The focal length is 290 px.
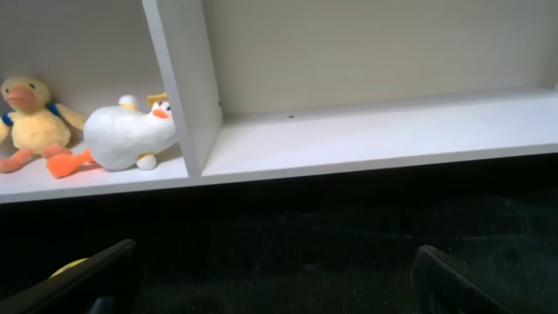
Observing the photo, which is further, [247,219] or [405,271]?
[247,219]

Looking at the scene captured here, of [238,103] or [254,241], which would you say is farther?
[238,103]

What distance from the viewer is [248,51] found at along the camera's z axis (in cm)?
42.7

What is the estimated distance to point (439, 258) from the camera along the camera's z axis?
0.086 meters

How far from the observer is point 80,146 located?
1.351ft

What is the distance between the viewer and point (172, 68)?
261 mm

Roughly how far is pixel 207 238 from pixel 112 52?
303mm

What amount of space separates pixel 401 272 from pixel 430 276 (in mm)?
221

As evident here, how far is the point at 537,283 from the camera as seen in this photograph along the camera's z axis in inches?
9.93

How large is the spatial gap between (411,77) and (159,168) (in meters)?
0.399

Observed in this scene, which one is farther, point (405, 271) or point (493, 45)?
point (493, 45)

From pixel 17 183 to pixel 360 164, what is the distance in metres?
0.403

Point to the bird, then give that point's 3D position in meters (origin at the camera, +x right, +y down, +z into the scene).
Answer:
[131, 139], at (-0.164, -0.023, 0.318)

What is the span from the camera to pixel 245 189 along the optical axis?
16.52 inches

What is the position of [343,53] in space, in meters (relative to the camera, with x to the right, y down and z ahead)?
(0.100, -0.162, 0.433)

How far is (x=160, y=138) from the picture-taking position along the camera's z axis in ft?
1.060

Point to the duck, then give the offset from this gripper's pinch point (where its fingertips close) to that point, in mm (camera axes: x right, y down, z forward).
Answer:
(31, 122), offset (-328, -80, 278)

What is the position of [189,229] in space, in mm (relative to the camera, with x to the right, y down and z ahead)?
(-114, 91, 370)

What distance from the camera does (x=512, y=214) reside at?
0.324 m
